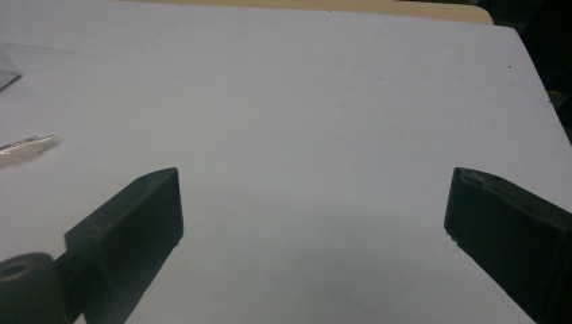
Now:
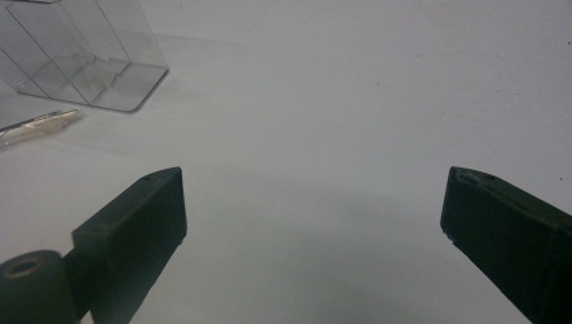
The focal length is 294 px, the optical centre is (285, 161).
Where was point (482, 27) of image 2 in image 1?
[437, 52]
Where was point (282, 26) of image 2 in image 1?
[255, 52]
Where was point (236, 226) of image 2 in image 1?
[207, 243]
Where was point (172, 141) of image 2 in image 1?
[147, 163]
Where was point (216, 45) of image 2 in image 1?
[192, 70]
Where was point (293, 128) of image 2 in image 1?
[263, 149]
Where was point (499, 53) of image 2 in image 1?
[452, 75]
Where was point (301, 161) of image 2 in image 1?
[270, 180]
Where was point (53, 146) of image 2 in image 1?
[29, 171]
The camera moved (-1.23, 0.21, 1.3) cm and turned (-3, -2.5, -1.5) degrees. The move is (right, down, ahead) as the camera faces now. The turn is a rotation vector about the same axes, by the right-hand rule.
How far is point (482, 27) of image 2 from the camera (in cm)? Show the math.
Match in image 1: (437, 52)
Lens distortion: small
With the camera's turn undone = (437, 52) rotated by (3, 2.5, 1.5) degrees = (460, 36)
Shift in x = 460 − 482 = -22 px
Pixels from centre = 460 − 285 = 175 px
Depth = (focal length × move right − pixels from centre × move ahead) / shift = (294 × (-1.23) − 175 × 1.3) / (-22) = (-361.62 − 227.5) / (-22) = -589.12 / (-22) = 26.8 cm
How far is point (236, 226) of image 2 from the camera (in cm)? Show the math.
Match in image 1: (207, 243)
Lens distortion: small
With the camera's turn undone = (207, 243) rotated by (3, 2.5, 1.5) degrees = (220, 224)
Shift in x = 220 − 236 = -16 px
Pixels from centre = 220 − 285 = -65 px
Depth = (focal length × move right − pixels from centre × move ahead) / shift = (294 × (-1.23) − (-65) × 1.3) / (-16) = (-361.62 − (-84.5)) / (-16) = -277.12 / (-16) = 17.3 cm
